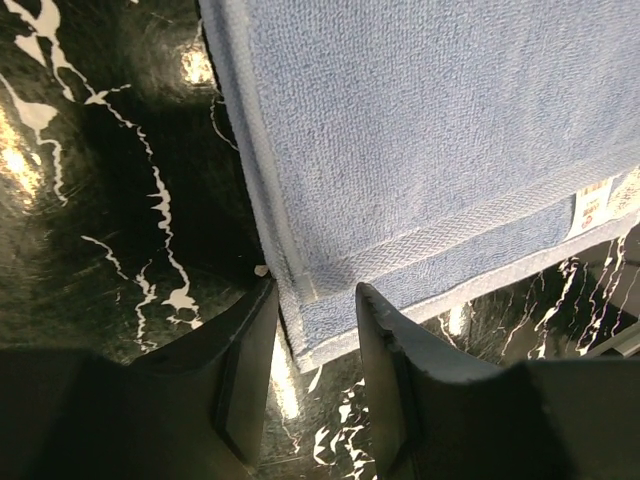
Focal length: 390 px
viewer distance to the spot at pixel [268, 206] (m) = 0.13
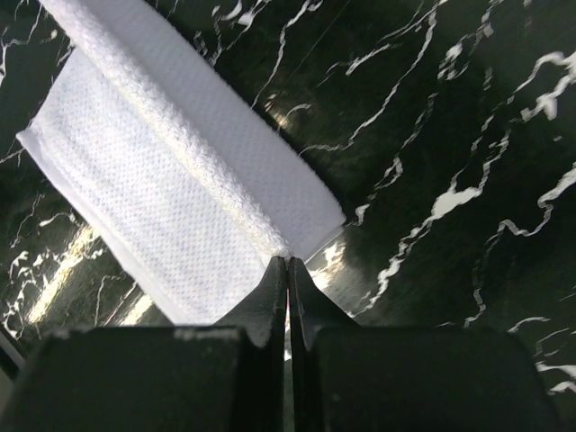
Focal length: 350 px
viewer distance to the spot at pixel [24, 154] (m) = 0.30
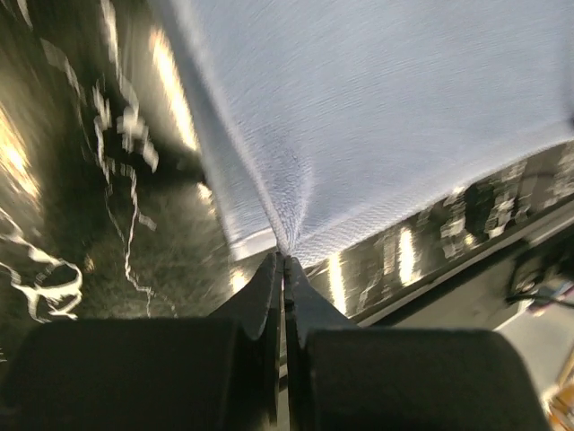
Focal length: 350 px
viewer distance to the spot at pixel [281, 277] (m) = 0.11
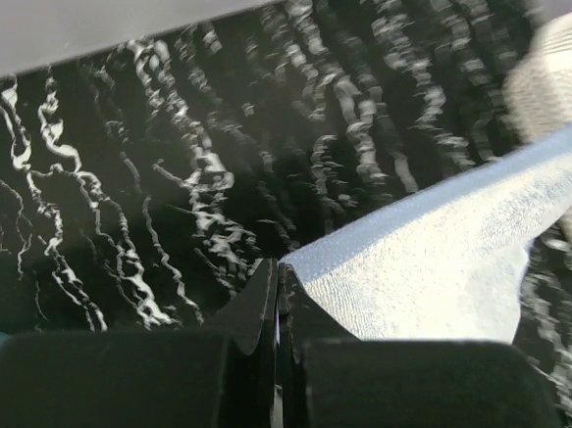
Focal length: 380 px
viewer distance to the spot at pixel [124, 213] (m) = 0.43
